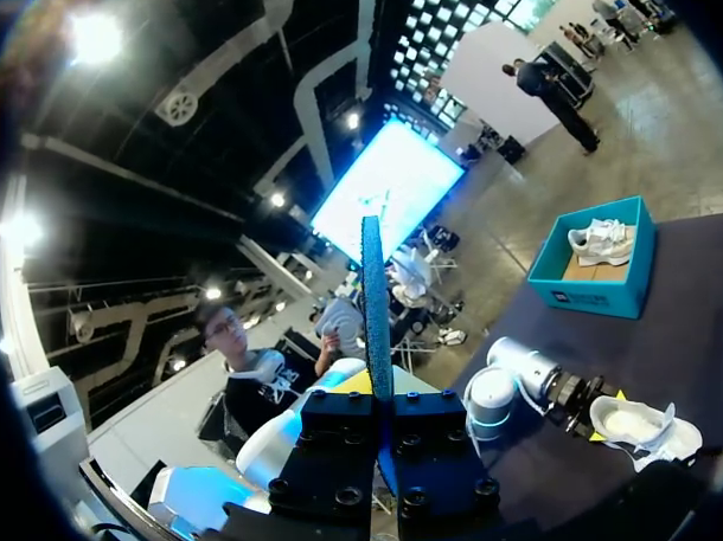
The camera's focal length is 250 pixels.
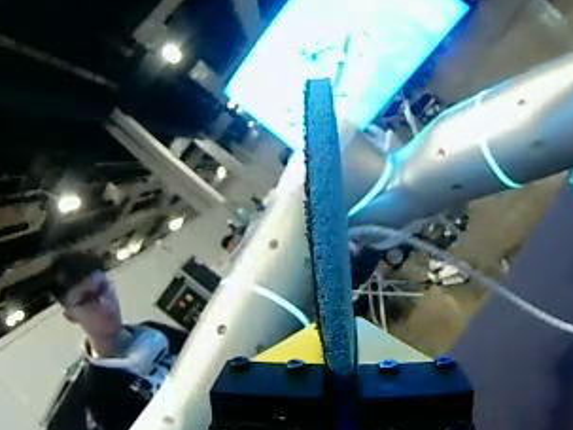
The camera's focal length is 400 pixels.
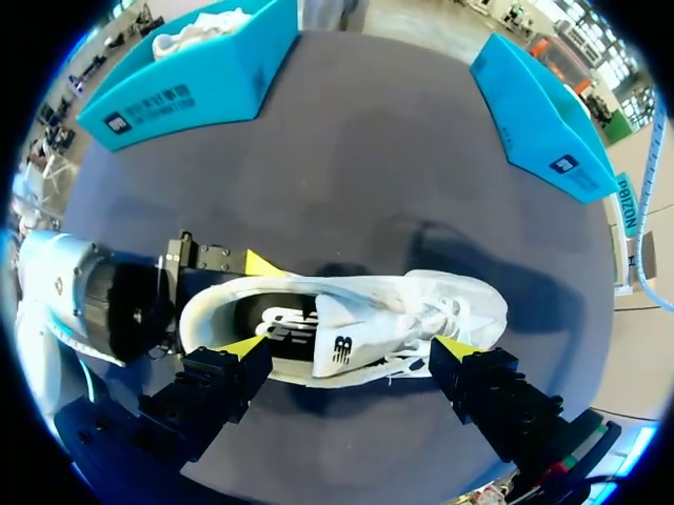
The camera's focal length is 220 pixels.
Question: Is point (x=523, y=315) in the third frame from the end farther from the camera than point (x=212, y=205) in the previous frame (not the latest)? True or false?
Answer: False.

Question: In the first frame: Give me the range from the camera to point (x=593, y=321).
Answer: About 0.45 metres.

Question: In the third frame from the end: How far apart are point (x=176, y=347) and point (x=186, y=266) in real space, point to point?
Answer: About 1.85 metres.

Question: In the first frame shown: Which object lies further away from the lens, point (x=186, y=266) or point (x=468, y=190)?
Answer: Point (x=468, y=190).

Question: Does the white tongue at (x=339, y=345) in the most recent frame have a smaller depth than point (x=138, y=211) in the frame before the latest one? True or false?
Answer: True.

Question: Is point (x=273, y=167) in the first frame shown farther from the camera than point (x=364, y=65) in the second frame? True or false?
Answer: True.

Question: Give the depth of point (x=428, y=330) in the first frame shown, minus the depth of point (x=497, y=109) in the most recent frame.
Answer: 3.05 metres.

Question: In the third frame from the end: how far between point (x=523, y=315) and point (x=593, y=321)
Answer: About 0.32 metres.

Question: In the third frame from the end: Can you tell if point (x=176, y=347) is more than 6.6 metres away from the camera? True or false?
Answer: False.

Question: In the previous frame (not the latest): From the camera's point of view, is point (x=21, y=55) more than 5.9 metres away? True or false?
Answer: False.

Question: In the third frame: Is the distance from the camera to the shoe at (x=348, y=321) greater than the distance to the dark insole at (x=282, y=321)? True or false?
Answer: False.

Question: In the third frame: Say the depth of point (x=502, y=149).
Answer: About 0.29 metres.

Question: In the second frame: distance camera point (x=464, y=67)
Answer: About 5.17 metres.

